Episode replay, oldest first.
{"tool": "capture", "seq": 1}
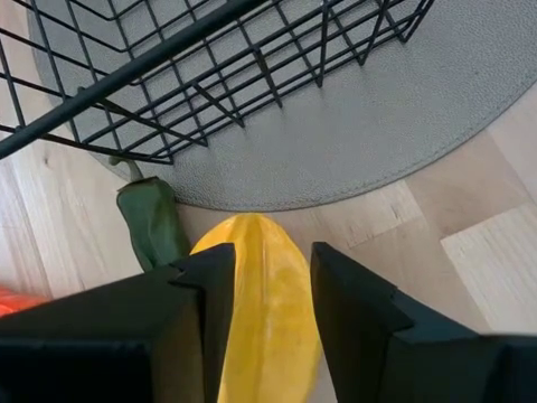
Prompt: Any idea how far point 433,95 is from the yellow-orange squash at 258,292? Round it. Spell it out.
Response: fourteen centimetres

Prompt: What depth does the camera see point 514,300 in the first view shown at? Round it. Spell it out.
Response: nineteen centimetres

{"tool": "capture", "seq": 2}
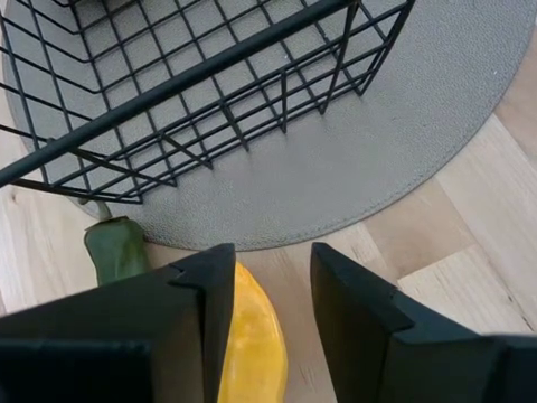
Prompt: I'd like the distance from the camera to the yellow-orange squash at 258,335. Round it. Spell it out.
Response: seventeen centimetres

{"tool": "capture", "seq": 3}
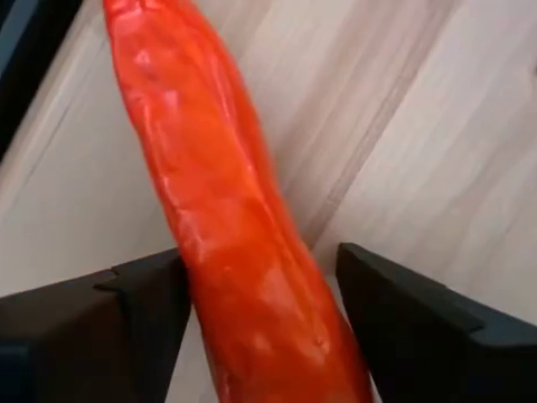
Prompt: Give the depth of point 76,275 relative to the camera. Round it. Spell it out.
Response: eleven centimetres

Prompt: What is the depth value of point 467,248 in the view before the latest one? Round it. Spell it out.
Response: twenty-one centimetres

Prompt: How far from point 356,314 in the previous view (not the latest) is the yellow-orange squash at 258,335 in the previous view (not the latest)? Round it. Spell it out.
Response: ten centimetres

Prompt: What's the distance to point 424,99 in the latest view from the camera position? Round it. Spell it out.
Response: eleven centimetres

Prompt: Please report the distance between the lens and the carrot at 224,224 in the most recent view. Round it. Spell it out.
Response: eight centimetres

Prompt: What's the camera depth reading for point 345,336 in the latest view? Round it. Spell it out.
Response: eight centimetres

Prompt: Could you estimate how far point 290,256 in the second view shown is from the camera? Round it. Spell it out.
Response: twenty-two centimetres

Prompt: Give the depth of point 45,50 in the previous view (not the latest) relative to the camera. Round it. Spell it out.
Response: twenty-five centimetres

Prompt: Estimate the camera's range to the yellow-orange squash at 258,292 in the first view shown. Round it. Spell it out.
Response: sixteen centimetres

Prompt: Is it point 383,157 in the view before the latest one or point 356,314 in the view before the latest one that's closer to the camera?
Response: point 356,314 in the view before the latest one

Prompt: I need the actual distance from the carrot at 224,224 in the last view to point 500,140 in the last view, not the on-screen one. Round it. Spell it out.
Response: nine centimetres

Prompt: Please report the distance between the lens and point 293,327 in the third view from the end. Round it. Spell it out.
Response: sixteen centimetres

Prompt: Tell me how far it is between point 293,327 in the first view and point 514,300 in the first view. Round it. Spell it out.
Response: eleven centimetres

